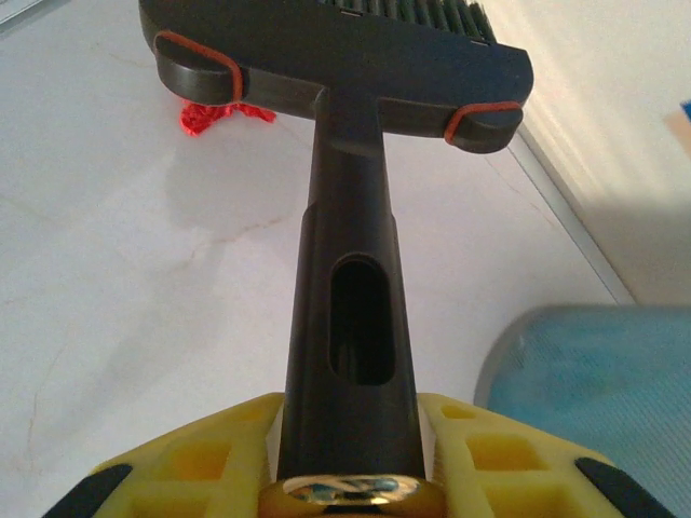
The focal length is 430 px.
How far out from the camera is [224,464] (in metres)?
0.072

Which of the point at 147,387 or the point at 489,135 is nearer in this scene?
the point at 489,135

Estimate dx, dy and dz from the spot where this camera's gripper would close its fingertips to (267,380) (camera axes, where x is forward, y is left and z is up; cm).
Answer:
(23.1, 6.2, -5.8)

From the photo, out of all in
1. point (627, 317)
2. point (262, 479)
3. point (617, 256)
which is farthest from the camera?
point (617, 256)

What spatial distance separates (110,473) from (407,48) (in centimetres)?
14.3

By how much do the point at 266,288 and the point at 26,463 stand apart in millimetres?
187

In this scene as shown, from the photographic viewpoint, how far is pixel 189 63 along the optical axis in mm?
121

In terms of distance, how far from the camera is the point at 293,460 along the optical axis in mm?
69

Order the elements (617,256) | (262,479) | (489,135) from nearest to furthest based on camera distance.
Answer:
(262,479), (489,135), (617,256)

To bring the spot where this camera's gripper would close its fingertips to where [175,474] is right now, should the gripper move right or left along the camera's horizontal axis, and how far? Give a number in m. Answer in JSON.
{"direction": "left", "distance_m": 0.030}

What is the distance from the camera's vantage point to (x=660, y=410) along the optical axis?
9.70 inches

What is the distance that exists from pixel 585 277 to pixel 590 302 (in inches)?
1.08

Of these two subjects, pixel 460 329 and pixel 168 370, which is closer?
pixel 168 370

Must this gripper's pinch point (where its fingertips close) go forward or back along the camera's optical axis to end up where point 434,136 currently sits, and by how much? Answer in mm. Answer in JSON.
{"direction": "forward", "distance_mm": 53}

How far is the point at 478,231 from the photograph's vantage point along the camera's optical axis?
0.405 meters

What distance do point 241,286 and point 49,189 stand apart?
0.464 feet

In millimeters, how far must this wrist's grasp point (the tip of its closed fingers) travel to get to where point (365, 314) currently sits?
24

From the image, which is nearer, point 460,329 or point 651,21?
point 651,21

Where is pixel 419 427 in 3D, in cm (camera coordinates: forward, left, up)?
(7.8, -1.3, -3.1)

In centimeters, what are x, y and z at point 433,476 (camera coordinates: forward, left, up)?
(7.2, -1.5, -3.7)

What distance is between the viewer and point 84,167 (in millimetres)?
285

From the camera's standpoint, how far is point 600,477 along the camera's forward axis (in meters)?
0.061

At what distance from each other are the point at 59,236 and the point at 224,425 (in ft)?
0.870

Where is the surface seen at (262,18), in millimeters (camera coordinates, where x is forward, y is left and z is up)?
(132, 26, 75)

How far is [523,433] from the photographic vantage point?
0.073 meters

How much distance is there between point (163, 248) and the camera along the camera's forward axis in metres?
0.302

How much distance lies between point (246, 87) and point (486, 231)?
0.326 metres
